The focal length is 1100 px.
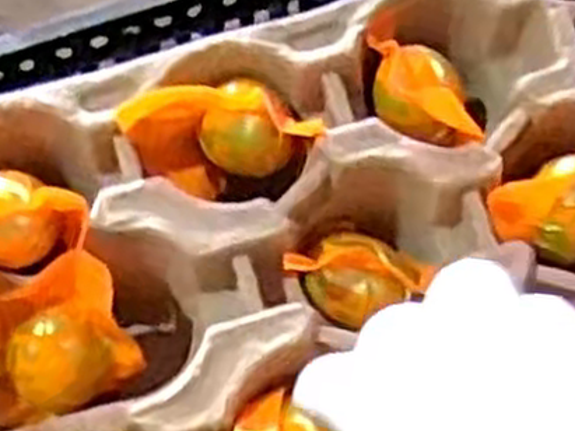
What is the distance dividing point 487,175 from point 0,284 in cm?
20.3

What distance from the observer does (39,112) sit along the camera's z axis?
45.9cm

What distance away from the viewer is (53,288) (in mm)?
459

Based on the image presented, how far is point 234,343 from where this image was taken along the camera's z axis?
0.427 metres

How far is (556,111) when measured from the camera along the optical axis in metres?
0.459

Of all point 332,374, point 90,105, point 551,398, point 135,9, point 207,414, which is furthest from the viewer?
point 135,9

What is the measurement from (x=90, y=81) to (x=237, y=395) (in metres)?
0.145

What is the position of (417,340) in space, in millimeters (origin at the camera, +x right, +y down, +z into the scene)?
(42, 40, 351)

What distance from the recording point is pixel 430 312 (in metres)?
0.358

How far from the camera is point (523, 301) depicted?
34.9 cm

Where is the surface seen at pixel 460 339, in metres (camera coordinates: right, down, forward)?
(0.055, 0.039, 0.345)

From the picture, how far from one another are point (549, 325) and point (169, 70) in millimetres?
201

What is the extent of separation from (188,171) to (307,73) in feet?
0.231

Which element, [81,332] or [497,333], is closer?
[497,333]

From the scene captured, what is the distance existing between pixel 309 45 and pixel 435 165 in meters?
0.075

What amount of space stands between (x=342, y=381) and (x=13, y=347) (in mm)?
178

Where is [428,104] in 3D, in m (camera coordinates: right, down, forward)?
(0.058, -0.046, 0.447)

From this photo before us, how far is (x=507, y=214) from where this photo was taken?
1.480 ft

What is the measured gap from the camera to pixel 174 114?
0.460 m

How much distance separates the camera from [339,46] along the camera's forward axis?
1.523 ft

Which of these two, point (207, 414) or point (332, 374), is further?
point (207, 414)

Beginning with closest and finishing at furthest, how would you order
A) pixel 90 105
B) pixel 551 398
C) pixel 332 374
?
pixel 551 398 < pixel 332 374 < pixel 90 105

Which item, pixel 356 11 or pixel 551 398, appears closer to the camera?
pixel 551 398
